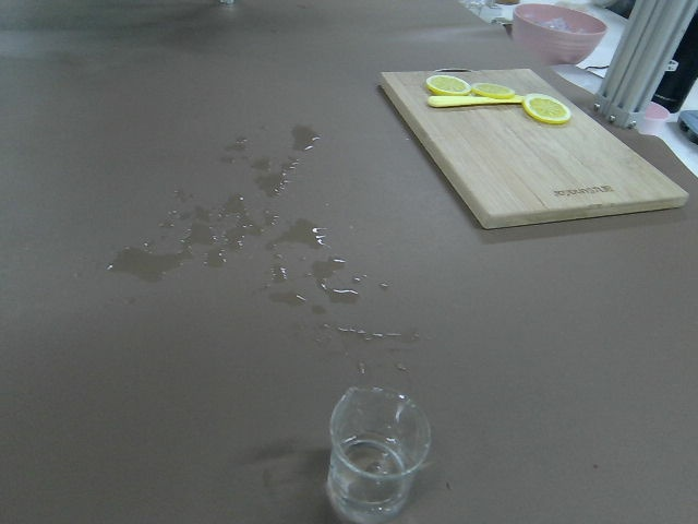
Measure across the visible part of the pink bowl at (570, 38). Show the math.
Physical span ≈ 17.3 cm
Edge pixels: (512, 29), (599, 41)
Span in the image = √((599 - 512)² + (41 - 29)²) = 88 px
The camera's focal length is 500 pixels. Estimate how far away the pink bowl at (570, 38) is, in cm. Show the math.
Depth = focal length × physical span / span in the image = 500 × 17.3 / 88 = 98.3 cm
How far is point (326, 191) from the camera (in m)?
0.502
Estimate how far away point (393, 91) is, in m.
0.658
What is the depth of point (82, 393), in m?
0.314
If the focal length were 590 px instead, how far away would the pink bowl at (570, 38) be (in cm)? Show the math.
Depth = focal length × physical span / span in the image = 590 × 17.3 / 88 = 116.0 cm
